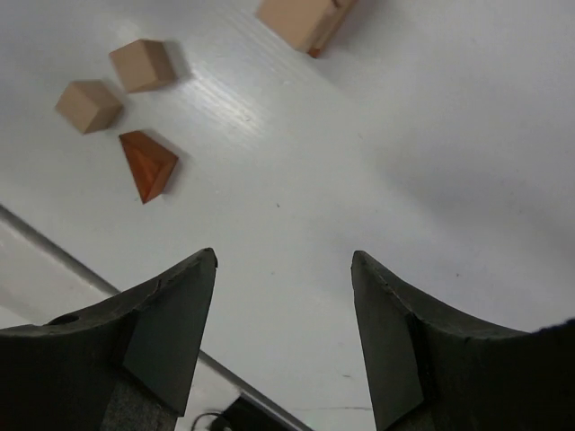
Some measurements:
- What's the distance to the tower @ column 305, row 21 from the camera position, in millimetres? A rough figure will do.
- From where the picture was taken, the tower @ column 305, row 21 is about 179 millimeters away.
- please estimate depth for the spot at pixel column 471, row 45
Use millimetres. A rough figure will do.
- The distance from the camera to the spot at pixel column 471, row 45 comes out to 233 millimeters.
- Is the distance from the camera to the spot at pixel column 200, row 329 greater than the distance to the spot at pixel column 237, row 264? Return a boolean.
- False
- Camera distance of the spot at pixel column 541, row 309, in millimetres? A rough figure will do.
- The depth of the spot at pixel column 541, row 309 is 294 millimeters.
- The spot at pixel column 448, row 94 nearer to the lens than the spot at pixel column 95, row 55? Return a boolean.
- True
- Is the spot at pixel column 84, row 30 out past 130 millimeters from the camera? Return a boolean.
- True
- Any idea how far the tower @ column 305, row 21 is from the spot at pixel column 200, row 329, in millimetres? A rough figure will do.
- The tower @ column 305, row 21 and the spot at pixel column 200, row 329 are 155 millimeters apart.
